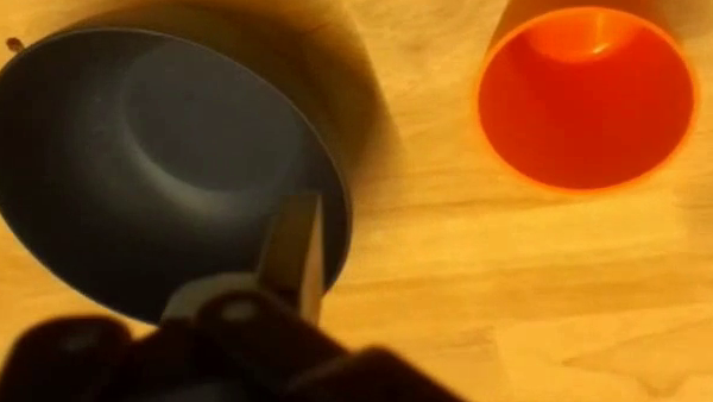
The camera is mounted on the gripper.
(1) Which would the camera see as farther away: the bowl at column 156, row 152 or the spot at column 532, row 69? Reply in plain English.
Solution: The bowl at column 156, row 152 sits farther back.
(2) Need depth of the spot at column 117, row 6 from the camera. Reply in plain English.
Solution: 423 millimetres, roughly.
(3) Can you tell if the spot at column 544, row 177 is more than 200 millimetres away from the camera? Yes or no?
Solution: Yes.
